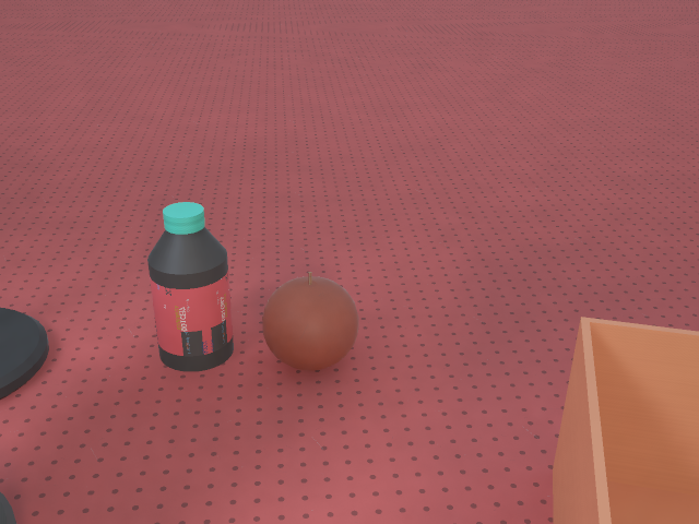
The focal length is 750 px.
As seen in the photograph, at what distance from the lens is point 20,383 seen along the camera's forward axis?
0.56 meters

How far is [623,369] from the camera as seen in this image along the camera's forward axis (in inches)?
17.51

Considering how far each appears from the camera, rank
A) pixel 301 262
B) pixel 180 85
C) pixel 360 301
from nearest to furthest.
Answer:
pixel 360 301 < pixel 301 262 < pixel 180 85

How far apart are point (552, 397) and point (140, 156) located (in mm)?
686

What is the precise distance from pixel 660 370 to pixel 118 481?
1.128 feet

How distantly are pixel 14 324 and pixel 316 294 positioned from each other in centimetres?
25.6

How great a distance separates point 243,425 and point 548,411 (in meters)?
0.22

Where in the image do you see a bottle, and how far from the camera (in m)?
[190, 292], 0.555 m

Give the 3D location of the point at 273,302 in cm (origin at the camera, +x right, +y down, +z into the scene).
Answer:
(-5.8, 3.1, 57.0)

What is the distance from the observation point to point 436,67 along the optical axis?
5.013 ft

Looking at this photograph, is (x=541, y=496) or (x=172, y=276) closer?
(x=541, y=496)

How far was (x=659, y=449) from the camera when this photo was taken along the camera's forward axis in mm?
464

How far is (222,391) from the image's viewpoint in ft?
1.86

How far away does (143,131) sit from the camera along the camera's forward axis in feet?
3.69

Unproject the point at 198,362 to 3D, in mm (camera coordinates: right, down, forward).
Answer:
(-119, 79, 585)

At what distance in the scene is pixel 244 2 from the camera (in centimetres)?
224.1

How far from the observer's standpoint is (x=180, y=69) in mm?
1481

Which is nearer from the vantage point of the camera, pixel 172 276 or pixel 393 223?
pixel 172 276
